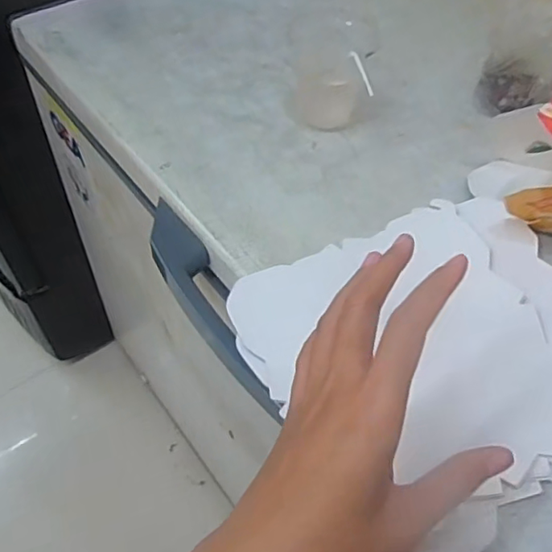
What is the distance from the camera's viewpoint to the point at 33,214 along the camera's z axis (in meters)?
0.958

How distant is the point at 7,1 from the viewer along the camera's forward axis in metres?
0.748

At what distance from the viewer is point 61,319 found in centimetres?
113.6

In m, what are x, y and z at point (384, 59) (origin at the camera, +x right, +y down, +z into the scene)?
(0.135, -0.269, 0.718)

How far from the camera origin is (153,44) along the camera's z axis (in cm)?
72.8

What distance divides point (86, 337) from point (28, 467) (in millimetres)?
369

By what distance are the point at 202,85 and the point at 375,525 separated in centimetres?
58.5

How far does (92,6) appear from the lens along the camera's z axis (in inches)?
31.27

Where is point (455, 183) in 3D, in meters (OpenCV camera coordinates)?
(0.184, -0.095, 0.588)

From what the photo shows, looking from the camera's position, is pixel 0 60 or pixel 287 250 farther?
pixel 0 60

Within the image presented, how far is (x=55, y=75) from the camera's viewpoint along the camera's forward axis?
69.7 centimetres

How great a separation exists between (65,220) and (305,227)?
0.638 m

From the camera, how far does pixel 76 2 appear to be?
2.628ft

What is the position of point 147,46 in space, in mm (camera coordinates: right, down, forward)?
(-163, -291, 727)

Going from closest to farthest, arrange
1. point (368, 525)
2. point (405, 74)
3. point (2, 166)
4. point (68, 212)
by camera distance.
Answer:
point (368, 525)
point (405, 74)
point (2, 166)
point (68, 212)

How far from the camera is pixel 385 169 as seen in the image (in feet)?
1.974

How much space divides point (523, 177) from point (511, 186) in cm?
2.2

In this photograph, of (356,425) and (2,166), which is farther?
(2,166)

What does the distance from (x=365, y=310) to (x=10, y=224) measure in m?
0.846

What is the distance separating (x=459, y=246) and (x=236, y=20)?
0.449 m

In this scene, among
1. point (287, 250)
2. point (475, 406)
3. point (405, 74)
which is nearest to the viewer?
point (475, 406)

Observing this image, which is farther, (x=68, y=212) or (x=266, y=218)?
(x=68, y=212)

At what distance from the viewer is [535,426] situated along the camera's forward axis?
1.421ft
